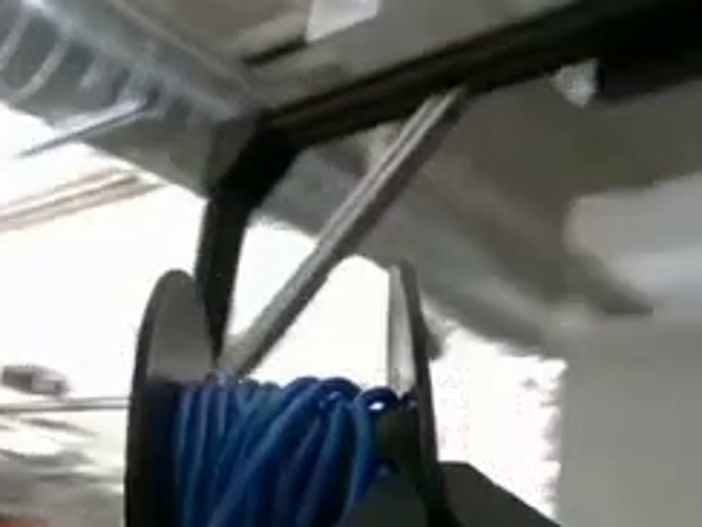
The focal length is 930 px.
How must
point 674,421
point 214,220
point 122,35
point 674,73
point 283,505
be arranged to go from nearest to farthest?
point 283,505 < point 674,73 < point 214,220 < point 122,35 < point 674,421

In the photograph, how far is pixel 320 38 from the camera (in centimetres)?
213.3

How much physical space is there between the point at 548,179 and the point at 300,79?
1.221 metres

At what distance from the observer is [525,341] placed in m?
4.011

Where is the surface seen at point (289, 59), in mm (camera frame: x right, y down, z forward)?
(-204, -659, 3103)

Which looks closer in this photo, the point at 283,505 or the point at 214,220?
the point at 283,505

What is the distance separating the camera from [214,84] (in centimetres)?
300.6

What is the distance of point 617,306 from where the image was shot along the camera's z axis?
3.779 m

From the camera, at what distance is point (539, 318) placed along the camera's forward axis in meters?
3.972

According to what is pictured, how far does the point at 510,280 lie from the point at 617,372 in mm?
569

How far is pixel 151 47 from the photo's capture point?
9.281 feet

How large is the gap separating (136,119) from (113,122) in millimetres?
69

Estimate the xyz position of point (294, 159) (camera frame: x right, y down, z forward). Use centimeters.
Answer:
(-4.4, -8.0, 74.1)

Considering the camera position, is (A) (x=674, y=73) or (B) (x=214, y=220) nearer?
(A) (x=674, y=73)

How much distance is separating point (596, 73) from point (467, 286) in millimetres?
3331

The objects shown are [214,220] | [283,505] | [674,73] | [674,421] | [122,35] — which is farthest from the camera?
[674,421]

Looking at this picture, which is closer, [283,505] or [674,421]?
[283,505]

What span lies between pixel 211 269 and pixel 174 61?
2.299 metres

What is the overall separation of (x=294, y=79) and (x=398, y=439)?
10.327 ft

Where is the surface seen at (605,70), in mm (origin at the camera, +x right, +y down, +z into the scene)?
(148, -111, 556)

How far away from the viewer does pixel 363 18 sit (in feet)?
6.681

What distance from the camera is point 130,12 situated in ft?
9.171

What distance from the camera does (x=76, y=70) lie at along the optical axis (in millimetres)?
2692
